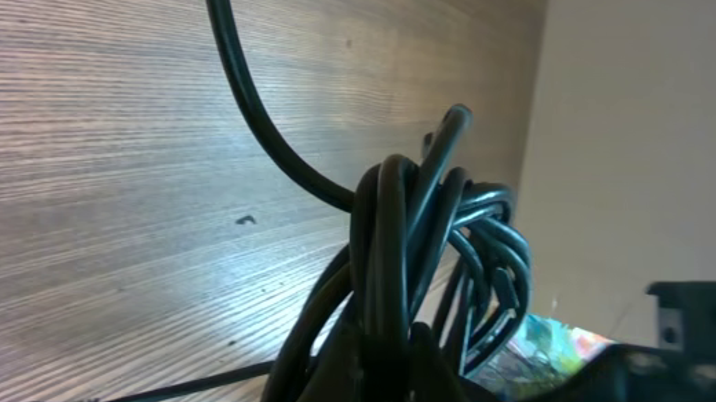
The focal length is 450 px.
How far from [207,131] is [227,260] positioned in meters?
0.104

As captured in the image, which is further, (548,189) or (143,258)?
(548,189)

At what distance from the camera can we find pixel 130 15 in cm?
26.1

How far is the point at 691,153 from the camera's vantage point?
69.6cm

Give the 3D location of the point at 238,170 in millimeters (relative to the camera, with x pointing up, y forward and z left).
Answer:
(24, 346, 90)

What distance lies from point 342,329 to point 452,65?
531 mm

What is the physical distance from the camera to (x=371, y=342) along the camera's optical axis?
86mm

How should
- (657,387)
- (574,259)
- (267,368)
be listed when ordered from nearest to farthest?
1. (657,387)
2. (267,368)
3. (574,259)

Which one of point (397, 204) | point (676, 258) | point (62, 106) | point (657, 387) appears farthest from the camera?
point (676, 258)

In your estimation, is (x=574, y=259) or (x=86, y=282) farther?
(x=574, y=259)

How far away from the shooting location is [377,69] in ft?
1.468

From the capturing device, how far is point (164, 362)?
0.335 m

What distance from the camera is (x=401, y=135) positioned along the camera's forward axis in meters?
0.508

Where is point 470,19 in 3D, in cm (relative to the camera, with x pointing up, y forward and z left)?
(23.9, 57.1, -14.8)

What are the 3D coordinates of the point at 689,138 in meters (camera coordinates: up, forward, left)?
(0.103, 0.696, -0.548)

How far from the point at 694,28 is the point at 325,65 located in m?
0.650

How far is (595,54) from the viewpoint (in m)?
0.759

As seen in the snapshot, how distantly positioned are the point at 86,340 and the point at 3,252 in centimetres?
7.6

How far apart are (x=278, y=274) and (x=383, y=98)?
0.678 ft

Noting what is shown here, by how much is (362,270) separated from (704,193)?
2.710 feet

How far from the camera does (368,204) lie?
4.18 inches

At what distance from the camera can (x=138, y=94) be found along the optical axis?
0.276 m

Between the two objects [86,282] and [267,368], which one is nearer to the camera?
[86,282]
